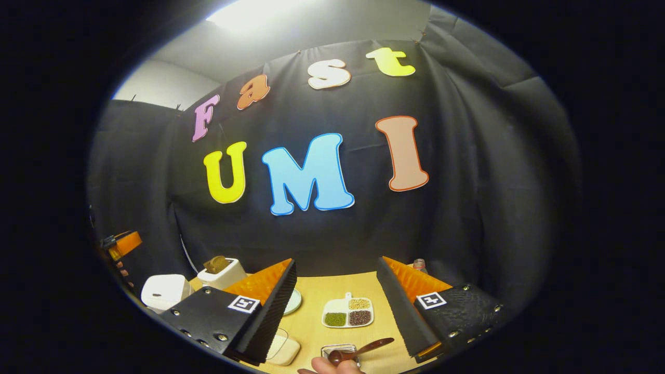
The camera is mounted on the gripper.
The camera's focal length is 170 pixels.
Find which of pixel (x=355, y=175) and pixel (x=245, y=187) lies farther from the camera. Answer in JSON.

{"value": "pixel (x=245, y=187)"}

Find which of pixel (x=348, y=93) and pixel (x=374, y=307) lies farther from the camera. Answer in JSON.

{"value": "pixel (x=348, y=93)"}

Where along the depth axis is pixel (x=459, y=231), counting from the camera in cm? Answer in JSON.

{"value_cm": 50.4}

